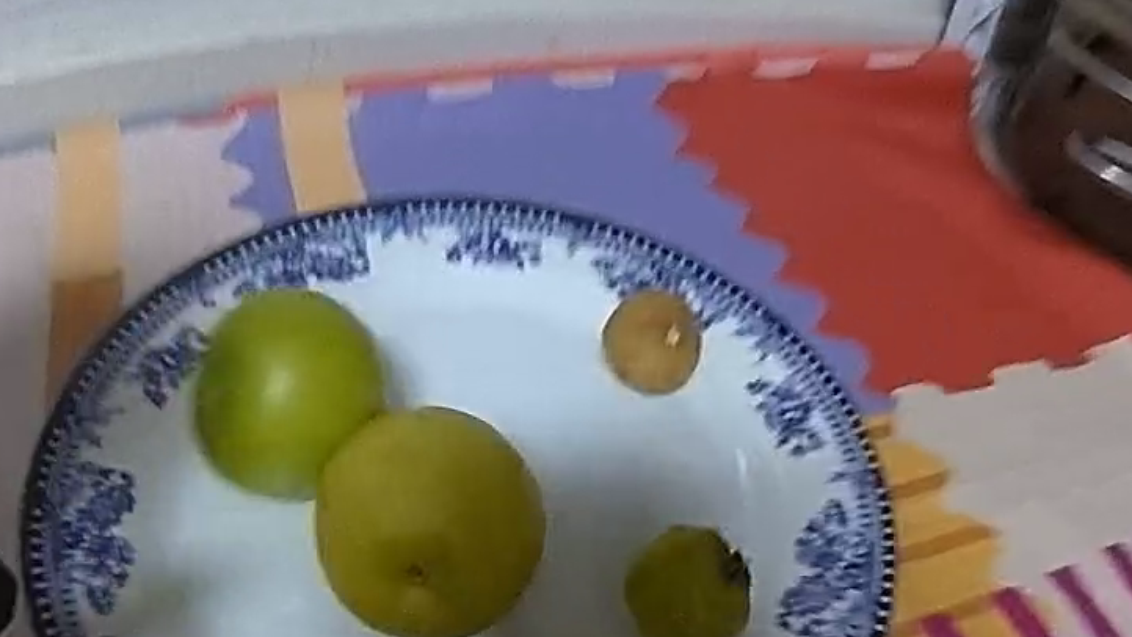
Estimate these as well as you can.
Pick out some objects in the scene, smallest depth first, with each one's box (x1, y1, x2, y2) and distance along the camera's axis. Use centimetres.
1. yellow-green round fruit: [194, 289, 386, 500]; 21.1 cm
2. small brown fruit: [602, 287, 702, 395]; 26.5 cm

